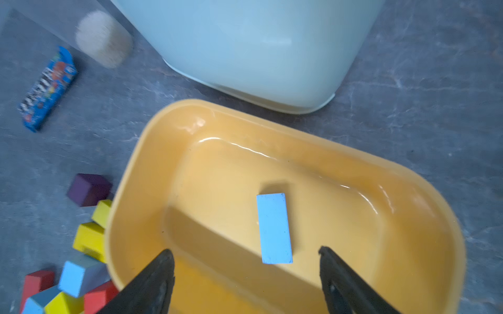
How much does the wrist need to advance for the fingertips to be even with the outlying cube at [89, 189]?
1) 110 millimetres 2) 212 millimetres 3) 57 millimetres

1

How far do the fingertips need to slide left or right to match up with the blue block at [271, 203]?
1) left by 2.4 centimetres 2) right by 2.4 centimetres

2

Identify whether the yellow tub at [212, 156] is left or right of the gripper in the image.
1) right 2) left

2

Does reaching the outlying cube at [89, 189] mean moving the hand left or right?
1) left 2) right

1

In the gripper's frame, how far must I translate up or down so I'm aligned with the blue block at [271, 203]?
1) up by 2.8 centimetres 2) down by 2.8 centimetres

2

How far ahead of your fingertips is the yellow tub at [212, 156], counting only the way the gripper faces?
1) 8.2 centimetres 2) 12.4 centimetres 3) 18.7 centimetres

2

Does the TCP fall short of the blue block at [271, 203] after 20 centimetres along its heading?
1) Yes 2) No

2

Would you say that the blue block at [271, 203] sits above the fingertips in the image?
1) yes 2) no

1

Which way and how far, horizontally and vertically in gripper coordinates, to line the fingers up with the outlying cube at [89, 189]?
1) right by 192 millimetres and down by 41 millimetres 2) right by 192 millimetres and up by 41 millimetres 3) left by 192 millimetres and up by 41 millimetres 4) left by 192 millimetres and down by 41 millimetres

4

